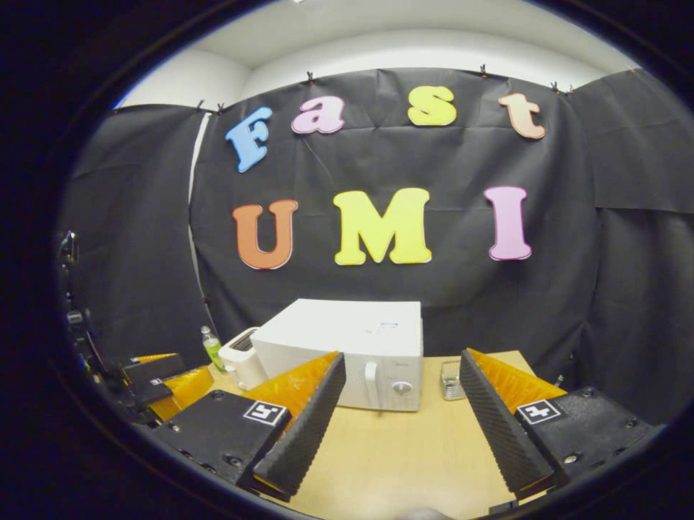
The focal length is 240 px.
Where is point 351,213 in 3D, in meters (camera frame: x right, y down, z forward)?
(0.013, -0.190, 0.813)

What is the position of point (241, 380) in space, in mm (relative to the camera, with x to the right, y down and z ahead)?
(-338, 393, 548)

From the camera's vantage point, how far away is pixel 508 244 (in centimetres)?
65.7

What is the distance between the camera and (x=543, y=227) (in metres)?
0.591

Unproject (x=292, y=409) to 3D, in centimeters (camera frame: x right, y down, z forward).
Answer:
(-2.6, 6.7, 7.3)

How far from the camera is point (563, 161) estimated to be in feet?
1.616

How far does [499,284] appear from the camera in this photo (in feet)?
2.270

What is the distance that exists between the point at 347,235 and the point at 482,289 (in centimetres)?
54.7

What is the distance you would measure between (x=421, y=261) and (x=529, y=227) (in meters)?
0.433

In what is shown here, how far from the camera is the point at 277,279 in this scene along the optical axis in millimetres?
907

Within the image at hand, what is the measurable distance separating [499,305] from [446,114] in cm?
85.8

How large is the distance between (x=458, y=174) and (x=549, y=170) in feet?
1.220

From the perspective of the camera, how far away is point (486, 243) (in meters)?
0.689

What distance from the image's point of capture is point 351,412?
0.484 meters

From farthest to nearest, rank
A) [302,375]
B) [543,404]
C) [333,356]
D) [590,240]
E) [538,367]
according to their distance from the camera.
[538,367] > [590,240] > [333,356] > [302,375] > [543,404]

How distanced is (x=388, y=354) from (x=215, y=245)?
38.33 inches

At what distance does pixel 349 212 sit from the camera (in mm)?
813

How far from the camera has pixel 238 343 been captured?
640mm

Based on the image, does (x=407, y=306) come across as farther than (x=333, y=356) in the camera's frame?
Yes

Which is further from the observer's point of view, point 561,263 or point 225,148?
point 225,148

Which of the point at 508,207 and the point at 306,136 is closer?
the point at 508,207

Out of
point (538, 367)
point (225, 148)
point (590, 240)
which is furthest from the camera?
point (225, 148)

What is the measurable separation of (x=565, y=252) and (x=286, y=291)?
1113 mm
